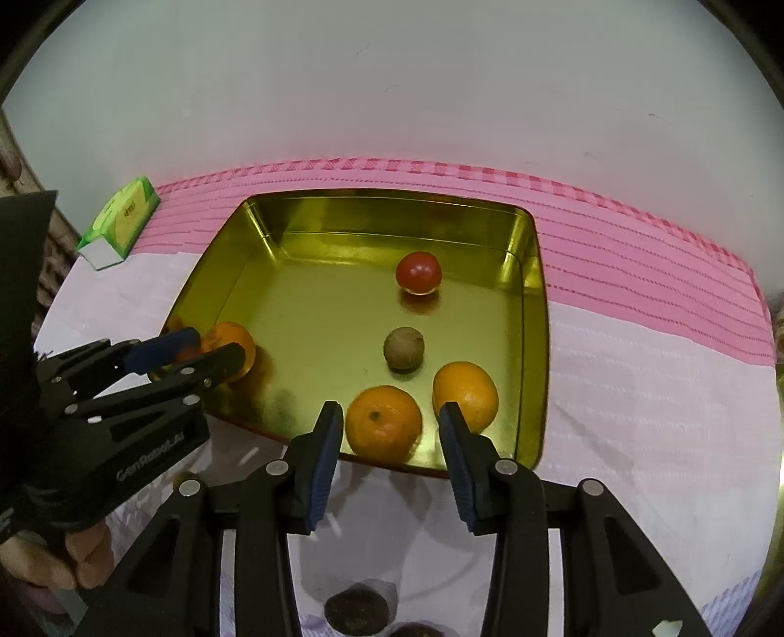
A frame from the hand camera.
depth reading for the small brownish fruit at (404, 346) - 17.3cm
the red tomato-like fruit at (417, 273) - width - 3.1cm
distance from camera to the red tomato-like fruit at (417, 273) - 19.4cm
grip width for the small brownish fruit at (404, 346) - 2.4cm
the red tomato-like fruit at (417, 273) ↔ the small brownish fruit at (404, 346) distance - 5.2cm
